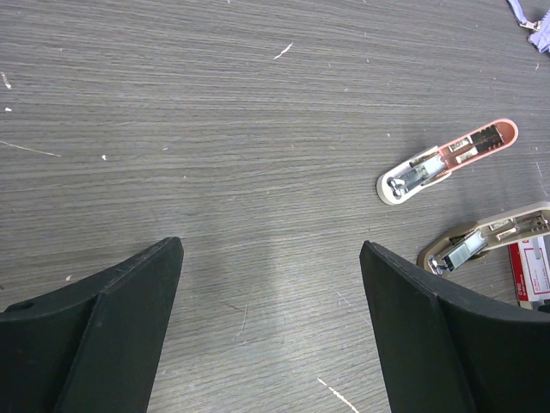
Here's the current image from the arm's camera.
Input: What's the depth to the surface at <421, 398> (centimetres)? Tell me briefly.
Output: Roughly 8.9 cm.
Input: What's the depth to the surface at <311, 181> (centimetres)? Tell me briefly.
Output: Roughly 25.6 cm.
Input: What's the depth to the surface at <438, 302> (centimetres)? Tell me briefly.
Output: Roughly 8.1 cm.
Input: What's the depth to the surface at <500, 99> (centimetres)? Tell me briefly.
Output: Roughly 36.6 cm.
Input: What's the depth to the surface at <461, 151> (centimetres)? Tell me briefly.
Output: Roughly 27.2 cm.
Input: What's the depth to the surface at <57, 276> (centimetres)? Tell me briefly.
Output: Roughly 18.3 cm.
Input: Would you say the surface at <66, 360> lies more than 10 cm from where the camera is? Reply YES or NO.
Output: NO
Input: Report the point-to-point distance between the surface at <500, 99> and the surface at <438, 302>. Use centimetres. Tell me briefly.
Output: approx 38.0 cm
